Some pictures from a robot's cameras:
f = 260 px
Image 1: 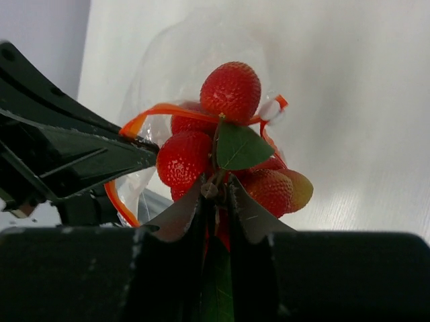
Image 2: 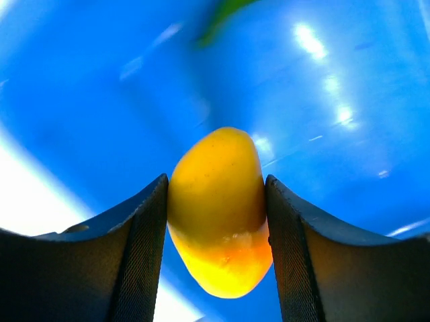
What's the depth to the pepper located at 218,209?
The depth is 12.5 cm.

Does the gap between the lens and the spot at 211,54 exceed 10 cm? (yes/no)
Yes.

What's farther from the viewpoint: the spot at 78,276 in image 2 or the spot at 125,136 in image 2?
The farther one is the spot at 125,136 in image 2.

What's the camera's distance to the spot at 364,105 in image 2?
24.6 cm.

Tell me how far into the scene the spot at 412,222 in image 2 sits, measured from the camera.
Around 29.7 cm.

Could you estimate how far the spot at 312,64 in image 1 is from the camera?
39.4 cm.

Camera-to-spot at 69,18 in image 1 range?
The spot at 69,18 in image 1 sits about 74.7 cm away.

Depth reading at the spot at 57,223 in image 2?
The spot at 57,223 in image 2 sits about 35.4 cm away.

